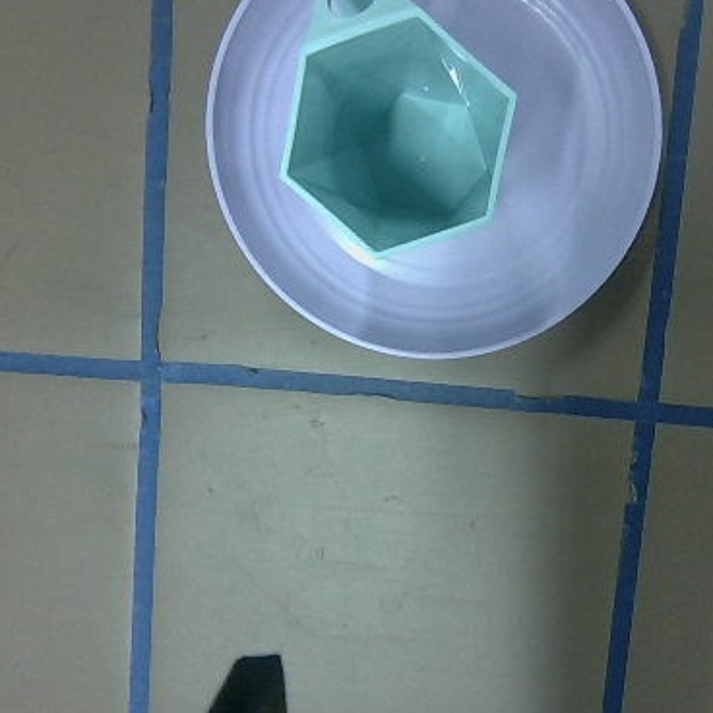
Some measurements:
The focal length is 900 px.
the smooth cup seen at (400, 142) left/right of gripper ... left
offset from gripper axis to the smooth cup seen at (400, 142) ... 5.3 cm to the left, then 12.3 cm up
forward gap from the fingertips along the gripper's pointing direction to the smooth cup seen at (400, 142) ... 27.2 cm
